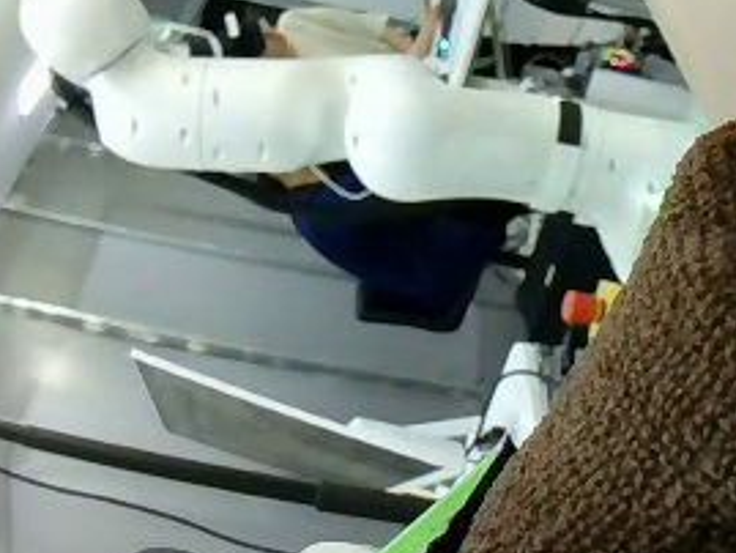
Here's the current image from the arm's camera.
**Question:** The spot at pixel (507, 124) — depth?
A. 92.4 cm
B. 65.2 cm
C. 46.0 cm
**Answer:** A. 92.4 cm

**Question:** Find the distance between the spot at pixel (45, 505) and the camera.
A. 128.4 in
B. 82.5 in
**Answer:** A. 128.4 in

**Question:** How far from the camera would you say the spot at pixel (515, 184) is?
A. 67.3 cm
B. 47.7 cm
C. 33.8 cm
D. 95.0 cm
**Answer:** D. 95.0 cm

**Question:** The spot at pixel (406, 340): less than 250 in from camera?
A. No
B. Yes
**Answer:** B. Yes

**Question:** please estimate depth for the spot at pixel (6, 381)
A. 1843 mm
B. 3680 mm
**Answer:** B. 3680 mm

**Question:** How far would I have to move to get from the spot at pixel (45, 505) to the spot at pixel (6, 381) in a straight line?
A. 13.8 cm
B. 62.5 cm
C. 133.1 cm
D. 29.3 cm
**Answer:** B. 62.5 cm

